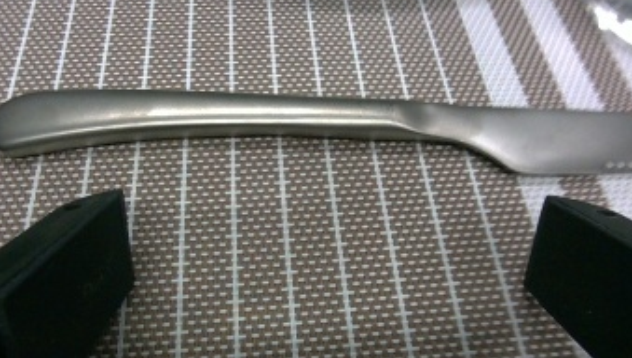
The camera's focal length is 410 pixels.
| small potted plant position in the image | Not in frame |
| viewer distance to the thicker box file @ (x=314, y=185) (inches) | Not visible |
